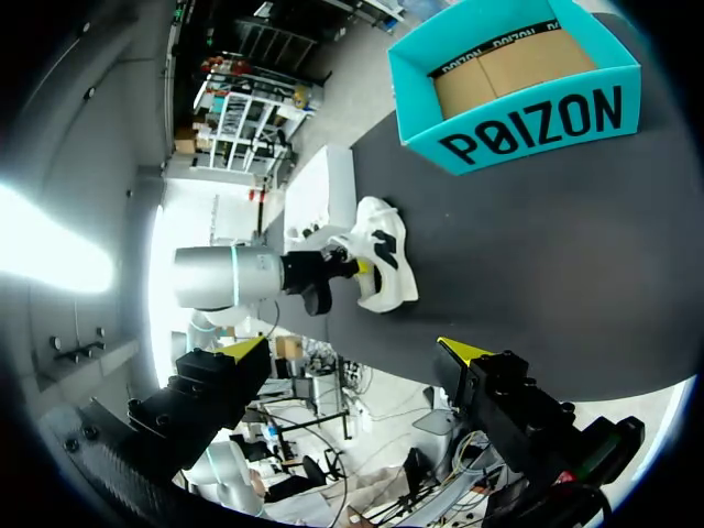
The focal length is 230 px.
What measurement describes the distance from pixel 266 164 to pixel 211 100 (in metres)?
2.18

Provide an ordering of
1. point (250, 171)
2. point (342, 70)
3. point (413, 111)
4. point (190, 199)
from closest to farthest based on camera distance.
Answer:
point (413, 111)
point (342, 70)
point (190, 199)
point (250, 171)

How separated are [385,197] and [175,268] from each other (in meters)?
0.50

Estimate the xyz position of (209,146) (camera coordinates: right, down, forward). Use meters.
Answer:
(-3.011, -2.344, 3.769)

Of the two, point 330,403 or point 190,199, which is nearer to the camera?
point 330,403

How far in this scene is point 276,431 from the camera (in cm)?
152.3

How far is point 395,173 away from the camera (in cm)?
55.7

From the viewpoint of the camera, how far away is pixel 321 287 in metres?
0.41

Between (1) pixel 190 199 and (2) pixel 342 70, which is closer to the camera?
(2) pixel 342 70

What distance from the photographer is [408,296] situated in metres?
0.48

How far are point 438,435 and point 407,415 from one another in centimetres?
66.3

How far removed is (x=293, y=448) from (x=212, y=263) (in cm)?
494.6

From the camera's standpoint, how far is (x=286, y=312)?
1186mm

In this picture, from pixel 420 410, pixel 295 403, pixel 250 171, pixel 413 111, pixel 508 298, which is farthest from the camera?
pixel 250 171

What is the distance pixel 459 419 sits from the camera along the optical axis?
88.6 centimetres

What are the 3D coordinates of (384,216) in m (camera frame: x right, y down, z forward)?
(0.069, -0.097, 0.518)

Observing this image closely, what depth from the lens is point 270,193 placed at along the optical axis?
15.535ft

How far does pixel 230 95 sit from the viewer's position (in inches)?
92.82

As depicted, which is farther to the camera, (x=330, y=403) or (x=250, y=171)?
(x=250, y=171)

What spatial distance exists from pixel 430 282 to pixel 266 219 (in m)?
4.84

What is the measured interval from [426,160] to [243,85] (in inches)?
131.36

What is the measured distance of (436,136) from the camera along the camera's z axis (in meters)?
0.29

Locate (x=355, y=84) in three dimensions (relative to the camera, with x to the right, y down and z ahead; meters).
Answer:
(0.023, -2.087, 2.211)
